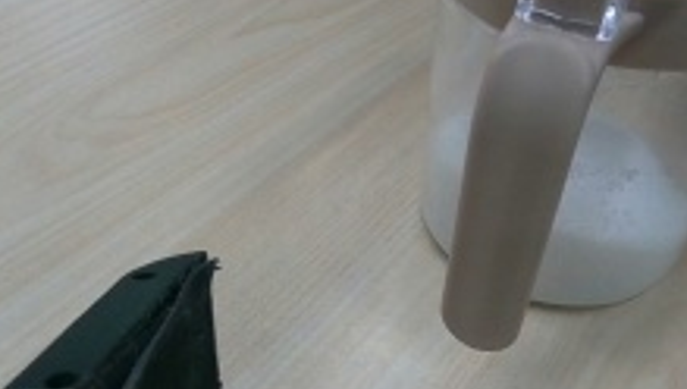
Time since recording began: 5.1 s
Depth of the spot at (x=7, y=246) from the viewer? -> 19.9 centimetres.
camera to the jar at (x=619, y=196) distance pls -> 14.9 centimetres.
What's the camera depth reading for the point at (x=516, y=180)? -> 11.5 centimetres.
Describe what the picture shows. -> A clear container with a beige-brown handle and something whitish inside stands on a light wood-grain surface, with a dark gripper finger at the lower left.
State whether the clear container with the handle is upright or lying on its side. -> Upright
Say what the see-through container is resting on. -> The see-through container is on a light wood-grain surface.
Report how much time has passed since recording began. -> 5.1 seconds have passed since recording began.
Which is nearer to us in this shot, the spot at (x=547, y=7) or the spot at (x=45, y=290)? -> The spot at (x=547, y=7).
